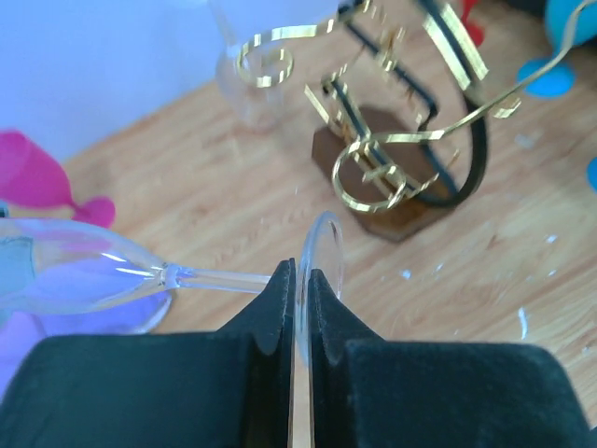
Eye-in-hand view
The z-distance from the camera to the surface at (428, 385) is three centimetres.
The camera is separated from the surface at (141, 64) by fifty-seven centimetres.
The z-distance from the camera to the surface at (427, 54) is fifty-nine centimetres.
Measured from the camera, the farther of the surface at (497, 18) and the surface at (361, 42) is the surface at (497, 18).
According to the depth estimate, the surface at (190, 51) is fifty-nine centimetres from the camera.
